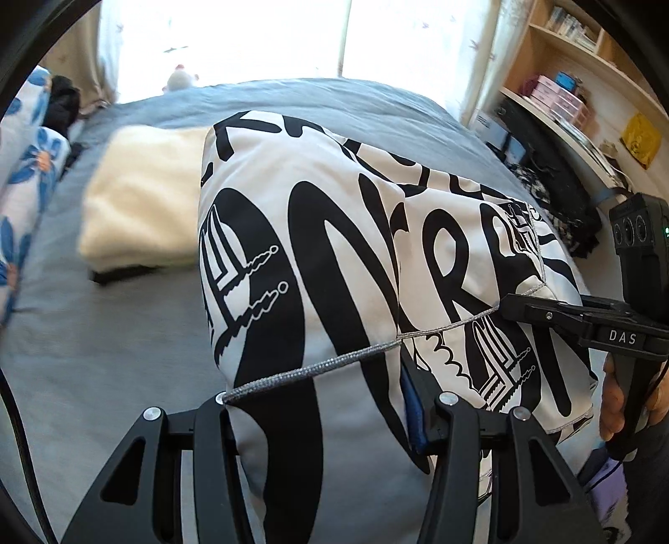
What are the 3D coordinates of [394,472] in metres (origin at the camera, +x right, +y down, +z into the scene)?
(0.022, 0.065, 0.072)

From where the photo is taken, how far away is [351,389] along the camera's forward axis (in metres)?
0.08

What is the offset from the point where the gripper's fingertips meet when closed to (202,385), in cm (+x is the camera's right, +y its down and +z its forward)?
(-15.3, 8.2, 13.3)

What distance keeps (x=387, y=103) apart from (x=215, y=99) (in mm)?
625

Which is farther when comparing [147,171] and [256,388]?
[147,171]

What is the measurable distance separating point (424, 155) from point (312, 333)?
0.72m

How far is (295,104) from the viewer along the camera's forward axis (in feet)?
2.17

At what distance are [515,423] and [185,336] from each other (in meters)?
0.34

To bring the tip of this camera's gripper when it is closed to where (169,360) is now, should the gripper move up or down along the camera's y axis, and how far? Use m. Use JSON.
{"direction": "down", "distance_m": 0.059}

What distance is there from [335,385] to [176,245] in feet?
1.00

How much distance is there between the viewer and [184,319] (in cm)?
30.1

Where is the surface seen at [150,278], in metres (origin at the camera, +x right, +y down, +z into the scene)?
(-0.275, -0.012, 0.323)

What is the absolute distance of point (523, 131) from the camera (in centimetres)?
75.1

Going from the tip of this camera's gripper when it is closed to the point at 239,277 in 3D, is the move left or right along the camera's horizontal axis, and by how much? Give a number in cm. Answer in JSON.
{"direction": "left", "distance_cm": 3.2}

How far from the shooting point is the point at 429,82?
0.90m

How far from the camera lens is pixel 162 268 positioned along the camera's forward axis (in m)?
0.32

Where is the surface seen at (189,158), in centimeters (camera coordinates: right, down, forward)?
(-24.1, -21.6, 35.2)

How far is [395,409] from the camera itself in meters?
0.08

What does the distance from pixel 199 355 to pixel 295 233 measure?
26.5cm

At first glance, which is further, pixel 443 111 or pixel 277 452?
pixel 443 111

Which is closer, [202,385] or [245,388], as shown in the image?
[245,388]

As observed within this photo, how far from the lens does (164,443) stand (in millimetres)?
57

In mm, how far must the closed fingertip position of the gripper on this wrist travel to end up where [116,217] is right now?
346

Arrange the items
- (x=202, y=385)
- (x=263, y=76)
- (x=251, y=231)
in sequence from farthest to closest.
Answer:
(x=263, y=76)
(x=202, y=385)
(x=251, y=231)

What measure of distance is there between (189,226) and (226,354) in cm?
28.6

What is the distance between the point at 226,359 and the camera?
0.263 feet

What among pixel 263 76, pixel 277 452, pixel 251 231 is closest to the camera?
pixel 277 452
